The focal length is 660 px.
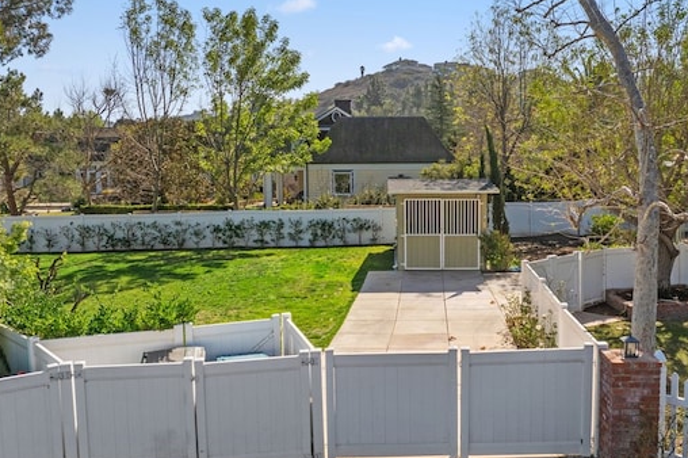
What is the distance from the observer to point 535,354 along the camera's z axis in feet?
19.1

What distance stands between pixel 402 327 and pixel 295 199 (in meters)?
23.9

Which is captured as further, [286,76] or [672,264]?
[286,76]

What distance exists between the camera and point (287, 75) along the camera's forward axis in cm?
2615

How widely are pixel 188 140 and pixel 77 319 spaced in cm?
2804

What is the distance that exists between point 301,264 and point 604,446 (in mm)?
13600

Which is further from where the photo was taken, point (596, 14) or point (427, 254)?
point (427, 254)

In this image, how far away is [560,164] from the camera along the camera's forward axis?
8044mm

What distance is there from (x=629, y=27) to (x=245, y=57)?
53.4 ft

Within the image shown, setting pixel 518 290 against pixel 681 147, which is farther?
pixel 518 290

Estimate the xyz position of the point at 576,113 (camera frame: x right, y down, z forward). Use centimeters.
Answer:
(463, -231, 1305)

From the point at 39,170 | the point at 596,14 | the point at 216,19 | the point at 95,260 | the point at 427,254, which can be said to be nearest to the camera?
the point at 596,14

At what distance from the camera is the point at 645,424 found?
217 inches

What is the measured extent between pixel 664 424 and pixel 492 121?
2323cm

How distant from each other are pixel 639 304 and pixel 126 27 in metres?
23.1

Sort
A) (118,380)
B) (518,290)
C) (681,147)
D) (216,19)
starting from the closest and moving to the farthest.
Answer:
1. (118,380)
2. (681,147)
3. (518,290)
4. (216,19)

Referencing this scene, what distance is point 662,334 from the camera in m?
11.0

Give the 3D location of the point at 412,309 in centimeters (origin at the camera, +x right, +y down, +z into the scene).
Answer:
(136, 160, 1304)

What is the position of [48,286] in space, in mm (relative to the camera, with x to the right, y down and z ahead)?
(-4086, 800, 9360)

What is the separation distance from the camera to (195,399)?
580 cm

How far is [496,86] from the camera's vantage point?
2692 cm

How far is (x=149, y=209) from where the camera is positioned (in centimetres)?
3038

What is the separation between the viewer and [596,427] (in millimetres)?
5902
